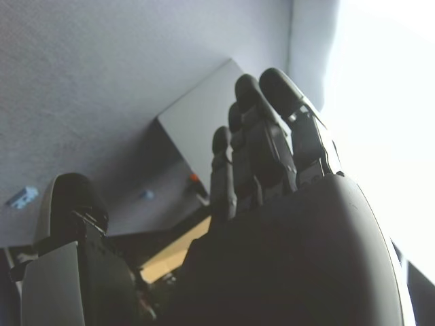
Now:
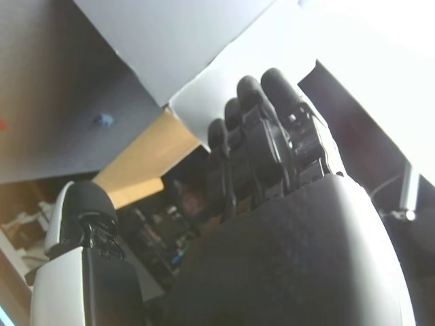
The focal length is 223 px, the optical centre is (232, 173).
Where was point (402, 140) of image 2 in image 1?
[391, 229]
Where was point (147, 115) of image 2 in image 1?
[177, 190]
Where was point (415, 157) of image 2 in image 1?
[404, 244]
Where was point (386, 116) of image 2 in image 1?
[375, 208]
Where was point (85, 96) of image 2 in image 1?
[141, 179]
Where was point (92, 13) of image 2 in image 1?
[178, 143]
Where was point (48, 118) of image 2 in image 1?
[111, 194]
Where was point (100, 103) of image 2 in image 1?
[149, 183]
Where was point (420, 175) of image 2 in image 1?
[410, 261]
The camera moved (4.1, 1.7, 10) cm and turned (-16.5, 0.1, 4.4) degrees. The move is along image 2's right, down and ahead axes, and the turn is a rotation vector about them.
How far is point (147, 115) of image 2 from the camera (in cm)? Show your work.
Same point in image 1: (177, 190)
Lens distortion: small
Corrected for the turn = (177, 190) rotated by (16.5, -0.1, -4.4) degrees = (175, 129)
Parallax in x = 175 - 147 = 28 px
Pixels from centre = 175 - 232 = -57 px
Depth = (focal length * move right - pixels from centre * move ahead) / parallax = (223 * 4.1 - (-57) * 10) / 28 = (914.3 - (-570)) / 28 = 1484.3 / 28 = 53.0 cm
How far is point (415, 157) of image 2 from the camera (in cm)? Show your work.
Same point in image 1: (404, 244)
Lens distortion: small
Corrected for the turn = (404, 244) rotated by (16.5, -0.1, -4.4) degrees = (399, 165)
Parallax in x = 399 - 415 = -16 px
Pixels from centre = 399 - 232 = 167 px
Depth = (focal length * move right - pixels from centre * move ahead) / parallax = (223 * 4.1 - 167 * 10) / (-16) = (914.3 - 1670) / (-16) = -755.7 / (-16) = 47.2 cm
